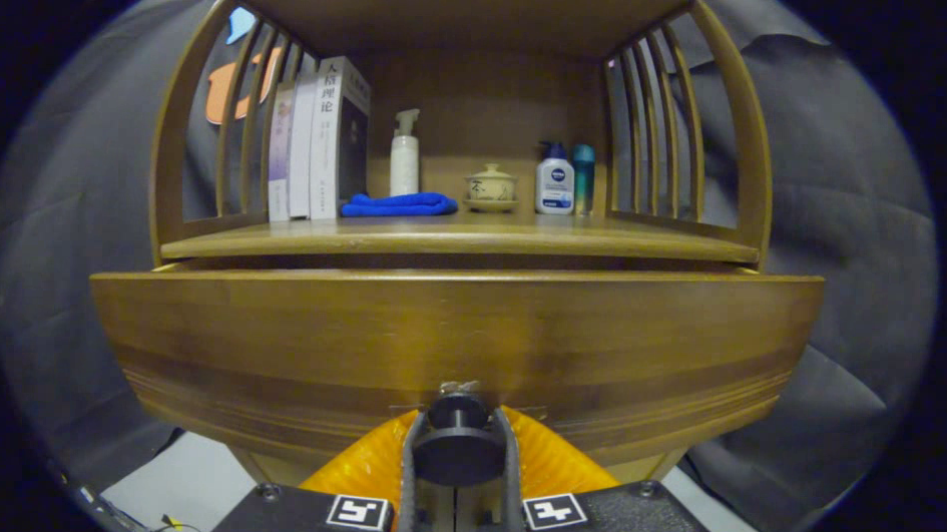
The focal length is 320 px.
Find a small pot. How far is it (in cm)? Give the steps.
Position in the image: (492, 186)
Endpoints: (466, 181), (515, 182)
Apparent size = √((515 − 466)² + (182 − 181)²) = 49 px
Real size ≈ 7.1 cm
Depth = focal length × real size / apparent size = 320 × 7.1 / 49 = 46.4 cm
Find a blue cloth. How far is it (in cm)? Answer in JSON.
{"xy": [417, 203], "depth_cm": 38.9}
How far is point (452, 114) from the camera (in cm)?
47.3
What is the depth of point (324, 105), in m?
0.325
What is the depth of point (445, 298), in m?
0.131
